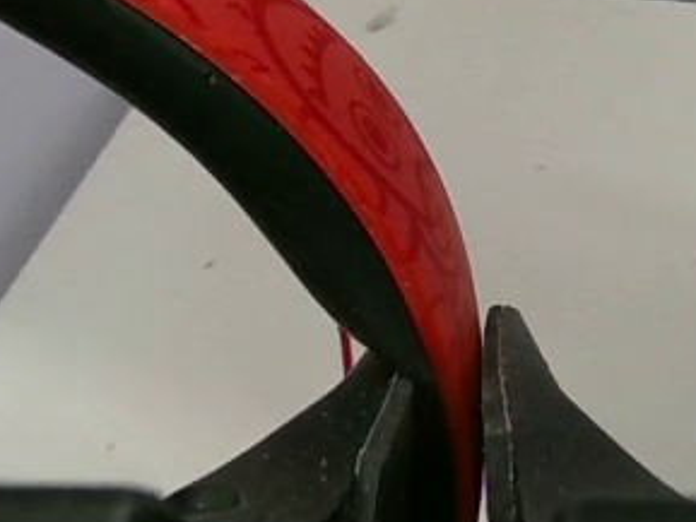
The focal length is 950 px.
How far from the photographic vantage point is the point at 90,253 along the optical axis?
948 mm

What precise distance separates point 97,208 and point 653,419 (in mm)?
618

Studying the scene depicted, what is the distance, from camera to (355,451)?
0.311 ft

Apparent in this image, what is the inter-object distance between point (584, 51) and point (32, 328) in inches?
22.37

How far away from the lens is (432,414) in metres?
0.116

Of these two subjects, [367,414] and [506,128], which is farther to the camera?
[506,128]

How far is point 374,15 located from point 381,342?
0.820m

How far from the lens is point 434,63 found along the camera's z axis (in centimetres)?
82.3

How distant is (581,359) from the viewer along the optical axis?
608 millimetres

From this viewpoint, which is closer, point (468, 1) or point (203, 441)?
point (203, 441)

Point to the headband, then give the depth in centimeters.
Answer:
(237, 32), 10.6 centimeters

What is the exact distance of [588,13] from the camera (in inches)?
29.60

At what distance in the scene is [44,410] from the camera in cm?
87.2

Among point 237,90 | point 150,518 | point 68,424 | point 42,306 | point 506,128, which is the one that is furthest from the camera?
point 42,306

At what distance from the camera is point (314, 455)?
94mm

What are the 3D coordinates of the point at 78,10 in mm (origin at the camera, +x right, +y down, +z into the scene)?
(-29, -27, 106)

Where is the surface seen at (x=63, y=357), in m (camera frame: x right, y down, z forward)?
(-0.249, 0.085, 0.894)

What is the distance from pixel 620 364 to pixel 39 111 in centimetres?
66.9
